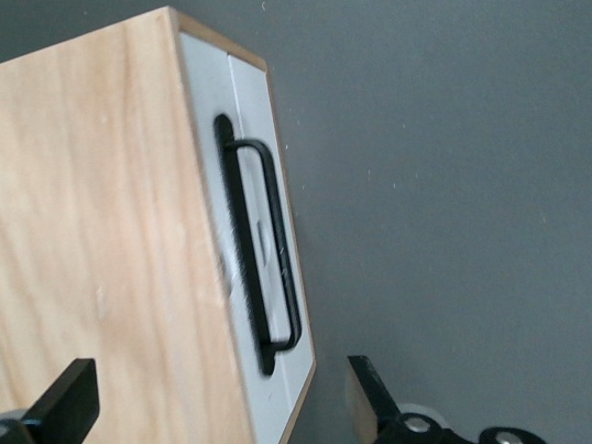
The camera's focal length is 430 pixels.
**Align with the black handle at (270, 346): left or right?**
Right, judging by the image.

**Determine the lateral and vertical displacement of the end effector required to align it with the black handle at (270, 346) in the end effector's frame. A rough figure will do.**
It's 3 centimeters right and 5 centimeters down in the gripper's frame.

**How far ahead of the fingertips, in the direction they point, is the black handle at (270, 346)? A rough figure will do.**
That'd be 16 centimeters.

